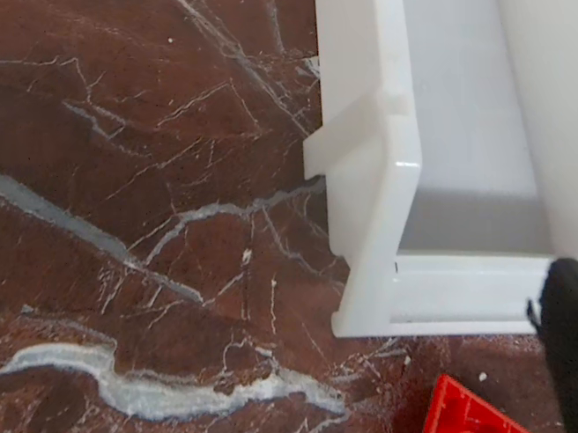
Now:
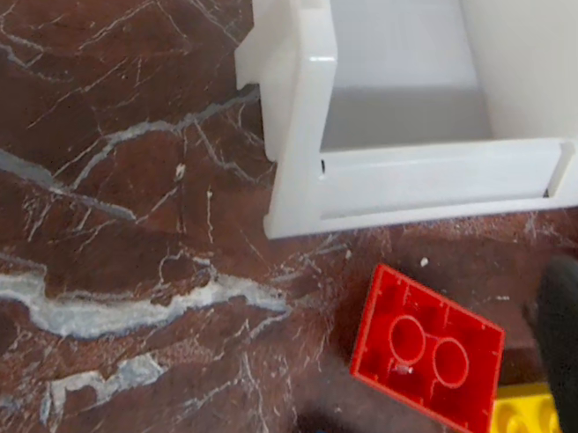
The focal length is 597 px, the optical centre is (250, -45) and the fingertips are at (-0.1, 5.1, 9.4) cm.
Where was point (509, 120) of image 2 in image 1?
[572, 236]
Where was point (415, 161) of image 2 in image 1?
[483, 271]
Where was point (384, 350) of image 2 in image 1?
out of view
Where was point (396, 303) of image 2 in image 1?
[458, 418]
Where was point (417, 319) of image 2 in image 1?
out of view
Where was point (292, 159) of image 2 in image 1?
[368, 260]
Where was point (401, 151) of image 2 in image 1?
[469, 260]
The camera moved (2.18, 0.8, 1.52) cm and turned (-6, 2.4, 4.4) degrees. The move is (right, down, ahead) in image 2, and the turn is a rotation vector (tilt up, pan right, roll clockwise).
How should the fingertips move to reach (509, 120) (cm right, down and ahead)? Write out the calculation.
Match in image 1: (572, 236)
Lens distortion: small
Corrected for the turn = (572, 236) rotated by (6, -2.4, -4.4) degrees = (545, 135)
Disparity in x = 545 - 509 = 36 px
Pixels from centre = 545 - 250 = 295 px
Depth = (focal length * move right - pixels from centre * move ahead) / disparity = (597 * 2.18 - 295 * 1.52) / 36 = (1301.46 - 448.4) / 36 = 853.06 / 36 = 23.7 cm
Right of the camera ≈ 10.3 cm
Down from the camera ≈ 6.1 cm
Offset = (right, down, depth) - fingertips = (10.3, 6.1, 23.7) - (-0.1, 5.1, 9.4) = (10.4, 1.0, 14.3) cm
Between the fingers? no
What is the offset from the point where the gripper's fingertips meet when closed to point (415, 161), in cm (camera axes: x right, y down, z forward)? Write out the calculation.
Match in image 1: (483, 271)
Lens distortion: small
Corrected for the turn = (483, 271) rotated by (6, -2.4, -4.4) degrees = (464, 174)
Disparity in x = 464 - 415 = 49 px
Pixels from centre = 464 - 250 = 214 px
Depth = (focal length * move right - pixels from centre * move ahead) / disparity = (597 * 2.18 - 214 * 1.52) / 49 = (1301.46 - 325.28) / 49 = 976.18 / 49 = 19.9 cm
Right of the camera ≈ 5.5 cm
Down from the camera ≈ 6.5 cm
Offset = (right, down, depth) - fingertips = (5.5, 6.5, 19.9) - (-0.1, 5.1, 9.4) = (5.6, 1.4, 10.5) cm
Between the fingers? no
